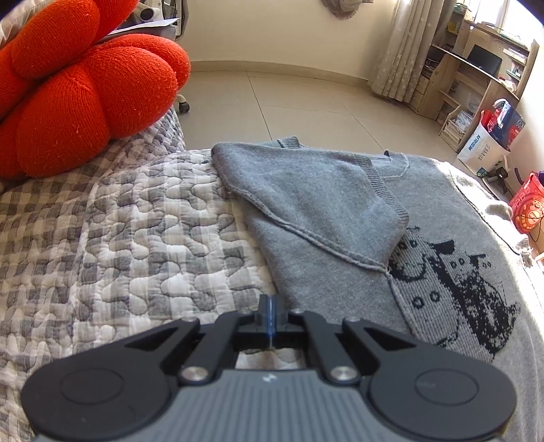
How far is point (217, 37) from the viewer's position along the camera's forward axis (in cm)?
145.1

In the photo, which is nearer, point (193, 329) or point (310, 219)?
point (193, 329)

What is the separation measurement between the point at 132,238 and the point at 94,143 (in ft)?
0.471

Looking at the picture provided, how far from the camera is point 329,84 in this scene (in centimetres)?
176.1

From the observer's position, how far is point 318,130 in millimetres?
1187

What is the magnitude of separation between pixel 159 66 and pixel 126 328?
11.86 inches

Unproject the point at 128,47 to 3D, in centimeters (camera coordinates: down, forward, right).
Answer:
(-25.5, 22.5, -18.6)

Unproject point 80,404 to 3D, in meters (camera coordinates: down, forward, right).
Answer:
(0.040, 0.038, -0.045)

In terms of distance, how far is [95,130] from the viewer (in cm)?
21.4

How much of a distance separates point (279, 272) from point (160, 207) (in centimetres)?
11.6

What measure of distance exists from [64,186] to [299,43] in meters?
2.074

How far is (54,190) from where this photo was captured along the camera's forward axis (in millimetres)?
219

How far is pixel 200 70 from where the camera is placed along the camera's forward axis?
1.627 m

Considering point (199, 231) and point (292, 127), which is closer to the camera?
point (199, 231)

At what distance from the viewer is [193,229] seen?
206mm

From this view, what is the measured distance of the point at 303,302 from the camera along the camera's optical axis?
0.555ft

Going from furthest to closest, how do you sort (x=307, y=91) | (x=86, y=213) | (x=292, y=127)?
(x=307, y=91) → (x=292, y=127) → (x=86, y=213)

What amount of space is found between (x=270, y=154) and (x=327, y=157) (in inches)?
2.68

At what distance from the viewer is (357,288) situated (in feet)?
0.596

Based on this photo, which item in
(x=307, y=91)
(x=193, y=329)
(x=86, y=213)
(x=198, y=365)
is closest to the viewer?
(x=198, y=365)

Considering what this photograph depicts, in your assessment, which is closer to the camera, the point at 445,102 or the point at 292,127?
the point at 292,127

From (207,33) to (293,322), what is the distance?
2113 millimetres

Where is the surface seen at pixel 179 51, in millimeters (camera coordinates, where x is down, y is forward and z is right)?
(-287, 293, -136)
